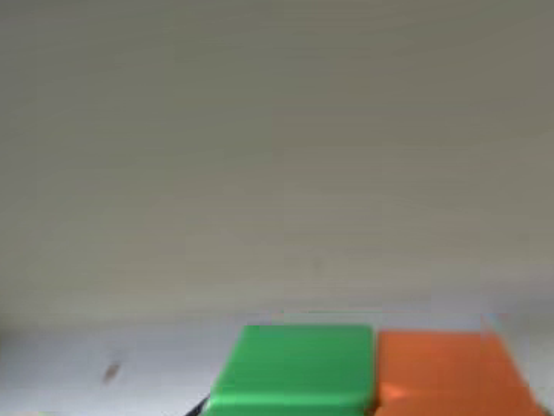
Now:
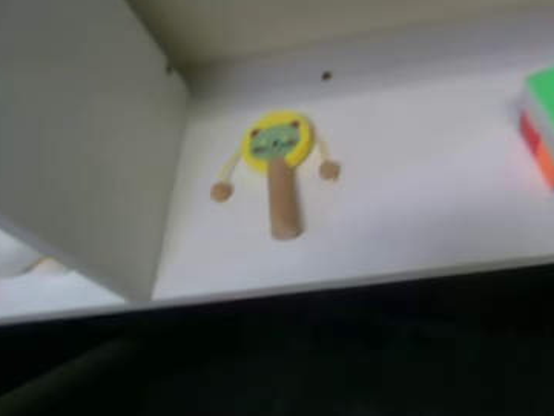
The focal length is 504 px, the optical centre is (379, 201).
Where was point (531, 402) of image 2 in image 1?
out of view
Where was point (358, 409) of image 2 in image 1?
out of view
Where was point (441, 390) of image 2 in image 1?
out of view
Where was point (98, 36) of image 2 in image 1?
out of view
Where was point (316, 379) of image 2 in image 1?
out of view
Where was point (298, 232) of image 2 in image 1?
out of view
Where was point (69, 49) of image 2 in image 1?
out of view
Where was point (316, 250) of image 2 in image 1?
out of view
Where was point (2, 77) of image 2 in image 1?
out of view
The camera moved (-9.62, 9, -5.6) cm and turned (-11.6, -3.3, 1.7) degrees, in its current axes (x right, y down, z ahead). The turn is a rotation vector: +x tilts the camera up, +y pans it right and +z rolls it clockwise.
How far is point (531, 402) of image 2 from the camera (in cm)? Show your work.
In image 1: out of view, so can't triangulate
Depth by eye ≈ 32.2 cm
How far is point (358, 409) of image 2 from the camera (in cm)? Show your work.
In image 1: out of view, so can't triangulate
Depth by eye ≈ 33.9 cm
